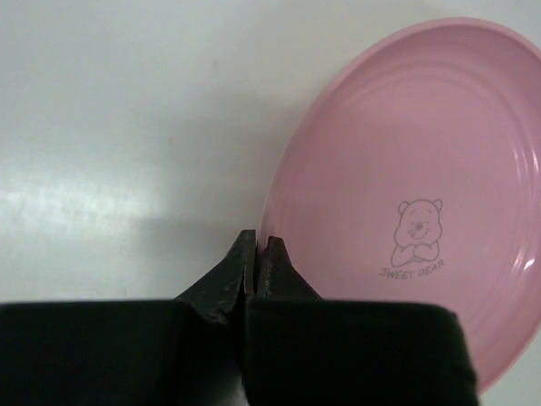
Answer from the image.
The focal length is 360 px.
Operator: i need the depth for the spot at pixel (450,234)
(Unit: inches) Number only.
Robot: 7.6
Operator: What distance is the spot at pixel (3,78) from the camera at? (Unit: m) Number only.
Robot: 0.161
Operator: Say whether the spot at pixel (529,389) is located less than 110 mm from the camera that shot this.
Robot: no
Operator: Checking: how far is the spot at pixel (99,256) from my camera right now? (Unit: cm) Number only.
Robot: 17.2
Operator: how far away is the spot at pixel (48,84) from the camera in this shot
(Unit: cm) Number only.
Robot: 16.5
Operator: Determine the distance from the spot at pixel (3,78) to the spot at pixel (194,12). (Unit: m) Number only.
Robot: 0.093
